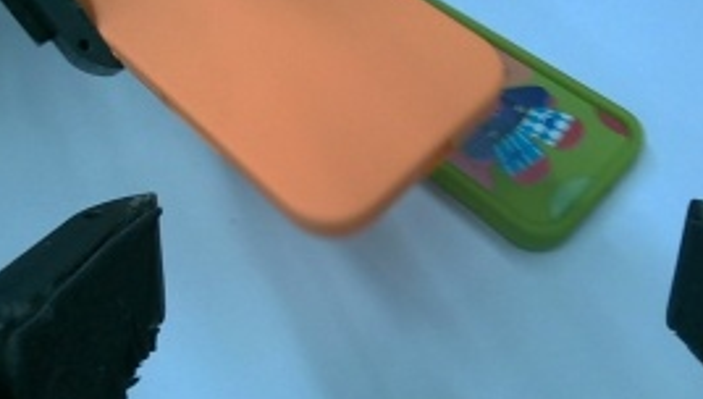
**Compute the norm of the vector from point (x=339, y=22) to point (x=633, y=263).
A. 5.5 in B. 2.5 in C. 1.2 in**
A

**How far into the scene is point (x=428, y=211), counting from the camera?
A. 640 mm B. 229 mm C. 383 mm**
B

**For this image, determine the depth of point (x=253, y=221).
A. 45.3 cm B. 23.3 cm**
B

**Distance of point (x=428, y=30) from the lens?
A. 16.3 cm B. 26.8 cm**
A

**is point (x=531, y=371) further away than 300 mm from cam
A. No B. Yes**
A

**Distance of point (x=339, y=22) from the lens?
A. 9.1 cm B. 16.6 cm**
B

